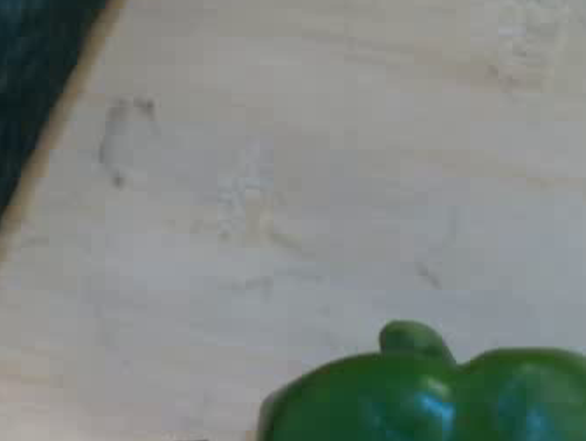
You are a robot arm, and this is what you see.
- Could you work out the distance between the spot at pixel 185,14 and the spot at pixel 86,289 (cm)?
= 7.2
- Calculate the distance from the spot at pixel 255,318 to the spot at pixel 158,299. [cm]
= 2.3
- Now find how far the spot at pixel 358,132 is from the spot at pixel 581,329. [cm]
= 6.7
